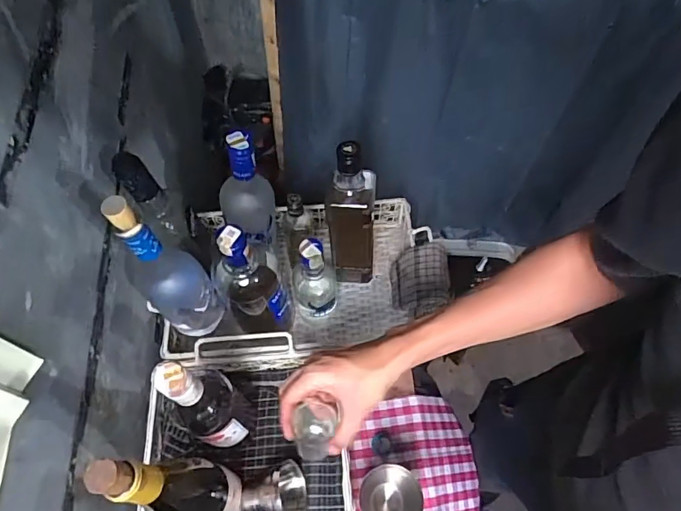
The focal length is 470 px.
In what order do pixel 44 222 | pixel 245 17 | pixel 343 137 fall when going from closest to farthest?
1. pixel 44 222
2. pixel 343 137
3. pixel 245 17

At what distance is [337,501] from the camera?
24.31 inches

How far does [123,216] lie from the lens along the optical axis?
43.8 centimetres

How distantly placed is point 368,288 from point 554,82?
1.326ft

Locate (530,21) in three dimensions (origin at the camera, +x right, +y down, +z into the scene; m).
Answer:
(0.234, -0.288, 0.581)

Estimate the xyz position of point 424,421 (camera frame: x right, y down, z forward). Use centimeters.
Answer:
(12.2, 24.2, 68.6)

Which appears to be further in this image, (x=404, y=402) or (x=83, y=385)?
(x=404, y=402)

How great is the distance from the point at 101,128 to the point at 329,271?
1.112ft

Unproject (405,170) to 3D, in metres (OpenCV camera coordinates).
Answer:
(0.117, -0.153, 0.845)

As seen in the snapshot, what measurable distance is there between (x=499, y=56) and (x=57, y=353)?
620 millimetres

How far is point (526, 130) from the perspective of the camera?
0.737 meters

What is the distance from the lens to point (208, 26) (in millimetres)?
1080

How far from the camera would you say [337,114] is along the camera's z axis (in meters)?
0.734

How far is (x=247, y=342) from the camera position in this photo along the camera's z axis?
0.661m

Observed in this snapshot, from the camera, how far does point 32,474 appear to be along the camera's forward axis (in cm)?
39.0

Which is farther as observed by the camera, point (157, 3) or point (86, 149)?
point (157, 3)

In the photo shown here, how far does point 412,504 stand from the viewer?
55.7cm

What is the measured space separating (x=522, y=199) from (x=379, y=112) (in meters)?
0.324

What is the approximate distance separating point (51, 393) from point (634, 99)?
78.4 cm

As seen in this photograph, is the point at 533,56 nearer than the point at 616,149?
Yes

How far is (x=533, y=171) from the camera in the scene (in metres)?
0.801

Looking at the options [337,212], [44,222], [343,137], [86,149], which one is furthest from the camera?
[343,137]

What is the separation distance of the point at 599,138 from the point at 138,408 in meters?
0.755
